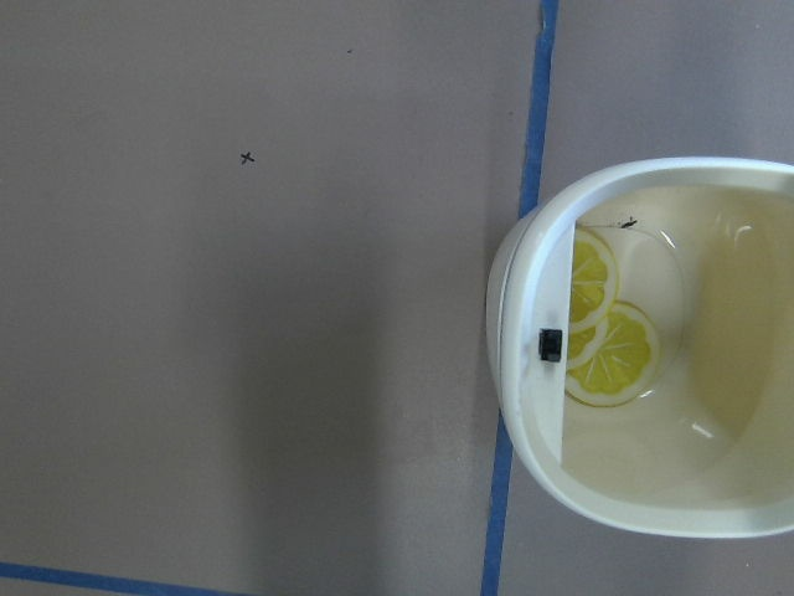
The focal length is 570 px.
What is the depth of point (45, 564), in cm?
37.3
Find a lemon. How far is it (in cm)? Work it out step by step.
Position in the image: (618, 371)
Opposite edges: (589, 403), (648, 319)
Span in pixels = √((648 − 589)² + (403 − 319)²) = 103 px
Actual span ≈ 5.9 cm
Depth = focal length × actual span ÷ span in pixels = 570 × 5.9 ÷ 103 = 32.7 cm
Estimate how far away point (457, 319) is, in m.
0.342
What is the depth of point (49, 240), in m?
0.353
